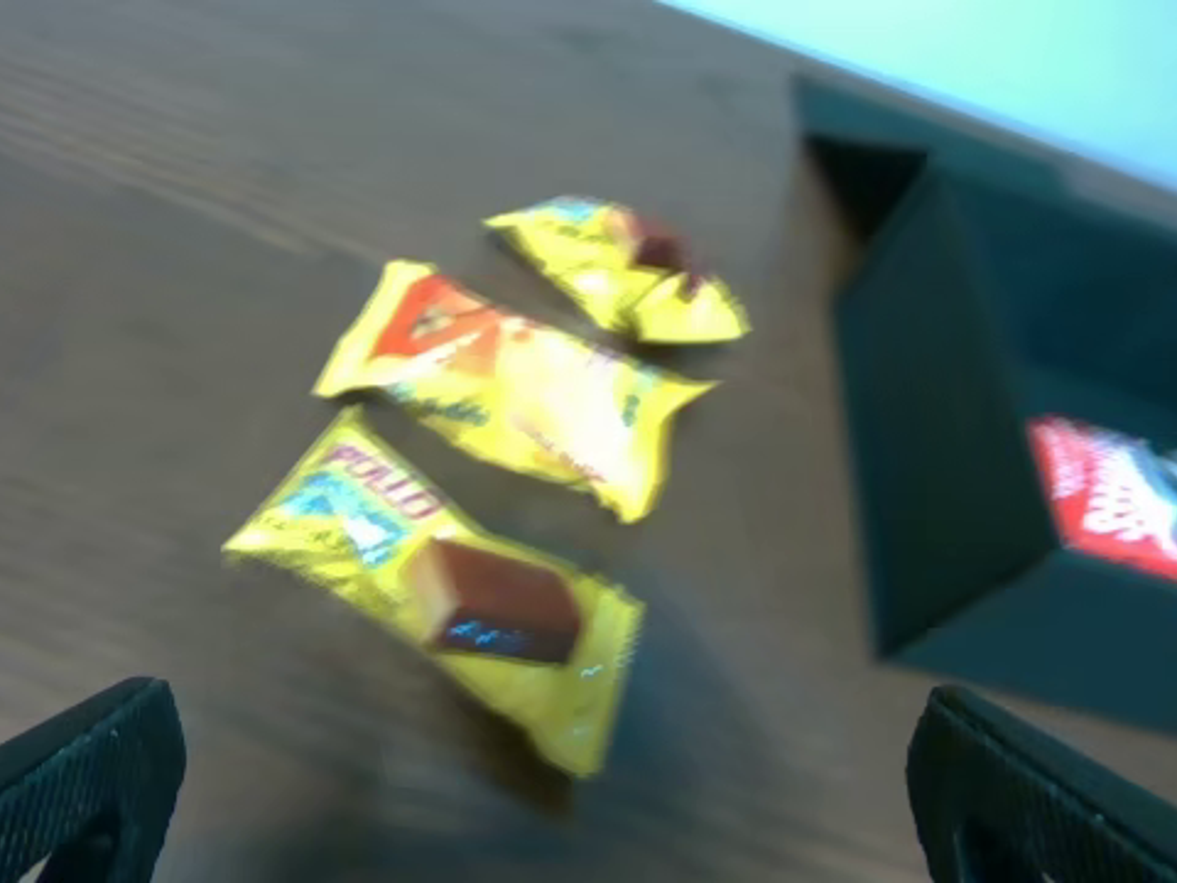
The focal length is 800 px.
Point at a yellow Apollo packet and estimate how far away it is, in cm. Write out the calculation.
Pixel: (560, 408)
Opposite edges: (356, 322), (665, 453)
Size in the image = sqrt((665 - 356)^2 + (453 - 322)^2) = 336 px
True size ≈ 10.9 cm
Distance from the camera = focal length * true size / size in the image = 800 * 10.9 / 336 = 26.0 cm
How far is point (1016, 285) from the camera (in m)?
0.341
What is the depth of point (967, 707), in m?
0.085
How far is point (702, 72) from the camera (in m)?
0.480
